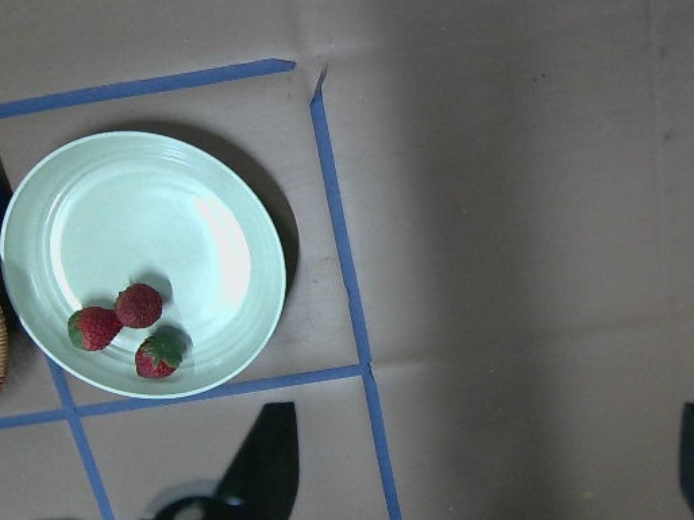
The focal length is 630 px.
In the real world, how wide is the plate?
199 mm

